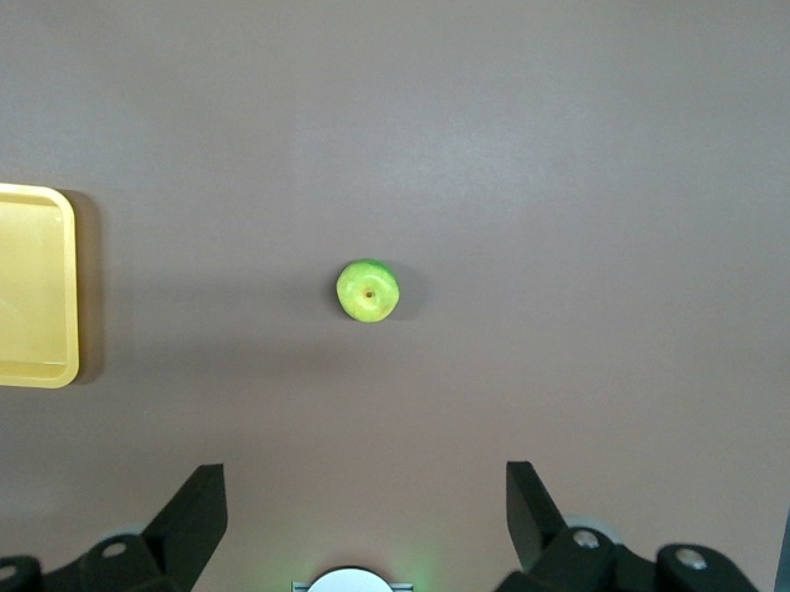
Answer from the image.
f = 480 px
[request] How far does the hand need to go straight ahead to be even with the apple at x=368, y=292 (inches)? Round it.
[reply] 17 inches
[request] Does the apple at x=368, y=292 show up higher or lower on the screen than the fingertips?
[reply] higher
